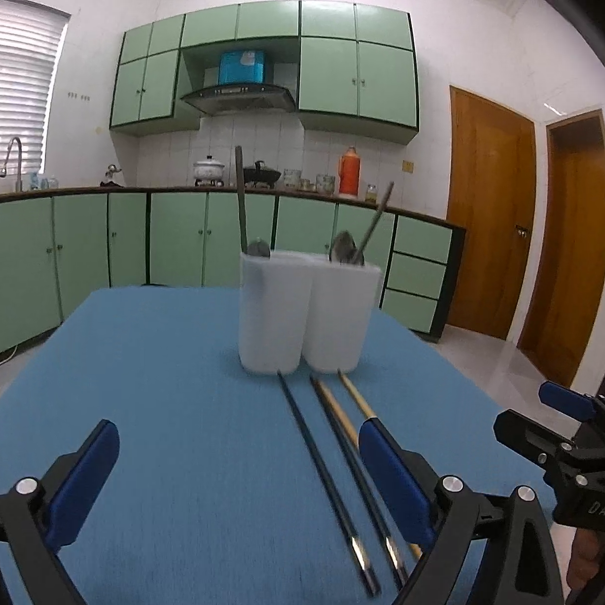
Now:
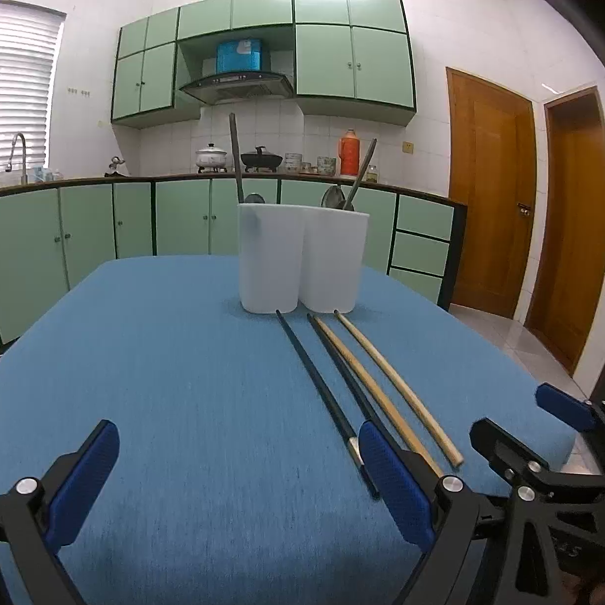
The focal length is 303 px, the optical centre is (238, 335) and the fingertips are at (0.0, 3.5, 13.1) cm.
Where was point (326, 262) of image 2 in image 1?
[332, 319]
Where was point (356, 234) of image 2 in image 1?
[365, 291]
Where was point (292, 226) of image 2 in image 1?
[299, 284]
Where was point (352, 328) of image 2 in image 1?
[356, 394]
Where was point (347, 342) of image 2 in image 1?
[351, 414]
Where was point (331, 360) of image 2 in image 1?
[335, 439]
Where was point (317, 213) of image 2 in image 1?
[326, 269]
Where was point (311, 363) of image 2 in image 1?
[313, 442]
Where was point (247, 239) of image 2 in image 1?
[251, 297]
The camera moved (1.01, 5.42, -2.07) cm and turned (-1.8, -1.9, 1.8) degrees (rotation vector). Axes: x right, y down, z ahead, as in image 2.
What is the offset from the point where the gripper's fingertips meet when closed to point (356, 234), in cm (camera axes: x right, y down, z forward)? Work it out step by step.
Match in image 1: (365, 291)
Lens distortion: too large to triangulate
Estimated depth ≈ 30.6 cm
Right of the camera ≈ 13.1 cm
Down from the camera ≈ -11.2 cm
Offset = (right, down, depth) - fingertips = (13.1, -11.2, 30.6) - (0.0, 3.5, 13.1) = (13.1, -14.7, 17.5) cm
Would closing now pinch that exact spot? no
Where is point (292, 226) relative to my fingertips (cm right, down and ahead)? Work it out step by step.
Match in image 1: (299, 284)
Lens distortion: too large to triangulate
Estimated depth ≈ 30.1 cm
Right of the camera ≈ 5.6 cm
Down from the camera ≈ -11.4 cm
Offset = (right, down, depth) - fingertips = (5.6, -11.4, 30.1) - (0.0, 3.5, 13.1) = (5.6, -14.9, 17.0) cm
Would closing now pinch that exact spot? no
